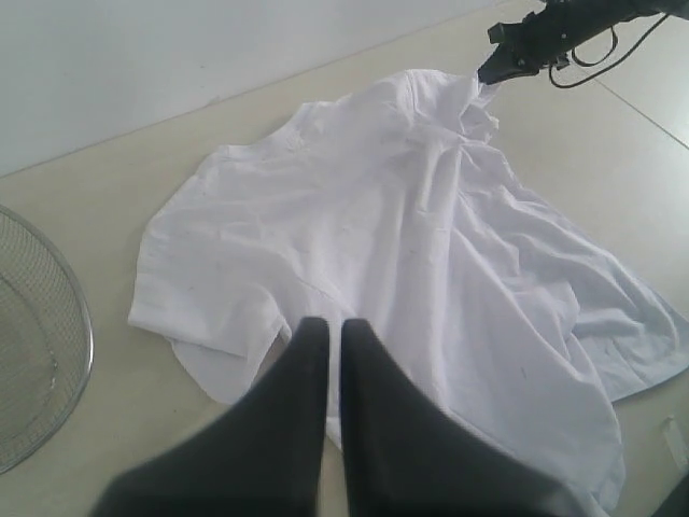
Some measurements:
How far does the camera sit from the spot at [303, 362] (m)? Close to 0.091 meters.
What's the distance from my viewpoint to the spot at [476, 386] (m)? The depth is 0.577 meters.
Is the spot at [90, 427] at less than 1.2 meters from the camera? yes
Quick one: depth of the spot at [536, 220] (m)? Close to 0.706 meters.
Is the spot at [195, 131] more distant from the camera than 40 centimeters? yes
